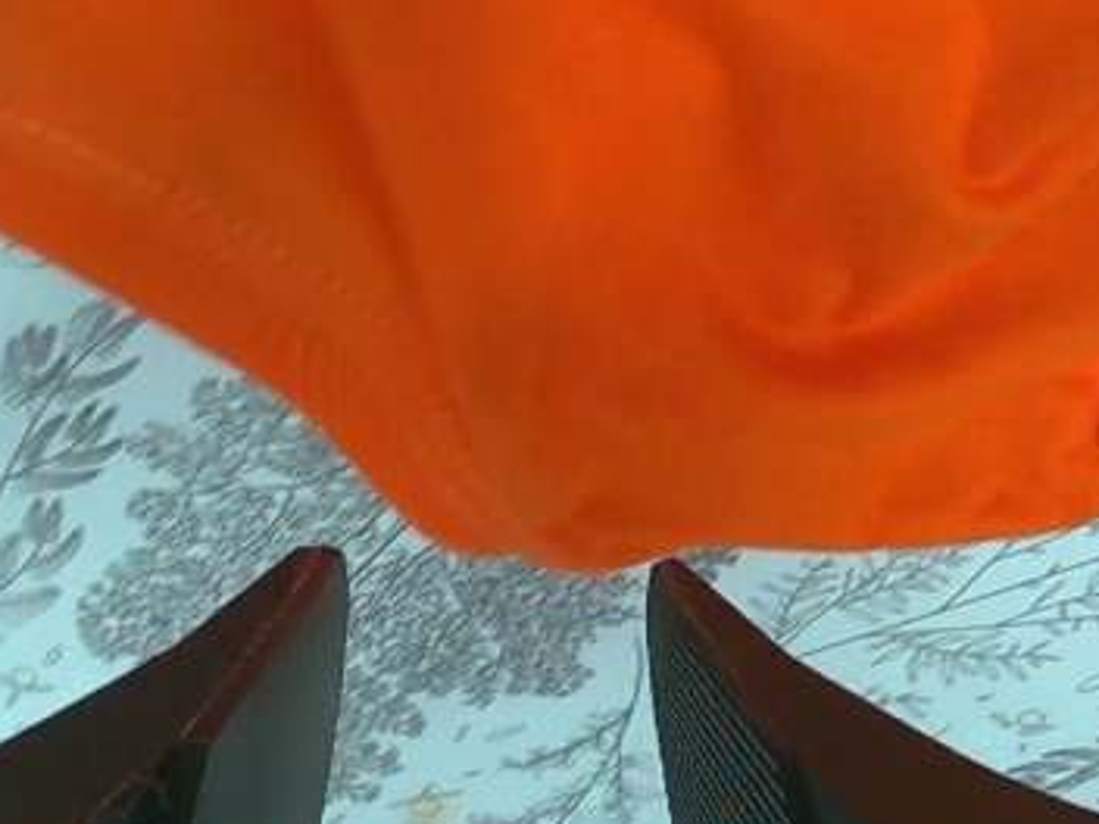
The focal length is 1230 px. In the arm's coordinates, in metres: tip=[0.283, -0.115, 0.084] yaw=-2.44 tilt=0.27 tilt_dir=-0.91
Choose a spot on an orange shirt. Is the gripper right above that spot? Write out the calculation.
Orange shirt: pixel (803, 107)
Going straight down, the gripper lands at: (486, 321)
Gap right in the image ≈ 0.046 m
Gap up in the image ≈ 0.037 m
Image right, in the arm's axes = (cos(yaw), sin(yaw)) = (cos(-2.44), sin(-2.44)) = (-0.764, -0.645)
Image up, in the arm's axes = (-sin(yaw), cos(yaw)) = (0.645, -0.764)
Move = gap right × image right + gap up × image up = 0.046 × (-0.764, -0.645) + 0.037 × (0.645, -0.764) = (-0.011, -0.058) m
New position = tip + move = (0.283, -0.115) + (-0.011, -0.058) = (0.272, -0.173) m
Distance to move = √((-0.011)² + (-0.058)²) = 0.059 m
Lined up (within 0.02 m)? 0.059 ≥ 0.02, so no
